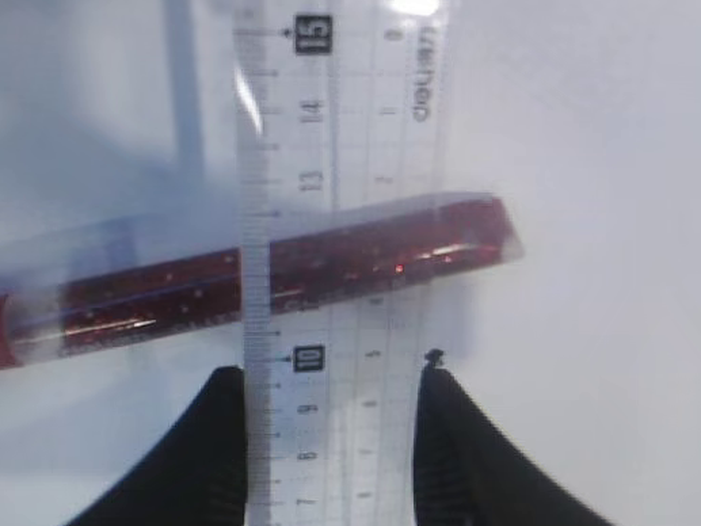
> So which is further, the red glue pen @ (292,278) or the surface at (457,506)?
the red glue pen @ (292,278)
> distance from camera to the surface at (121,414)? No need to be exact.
14 centimetres
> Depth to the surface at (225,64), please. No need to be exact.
12 centimetres
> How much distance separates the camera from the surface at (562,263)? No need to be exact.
14 centimetres
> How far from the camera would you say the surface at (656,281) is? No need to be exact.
15 centimetres
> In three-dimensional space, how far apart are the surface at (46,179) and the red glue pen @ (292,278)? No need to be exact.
5 centimetres
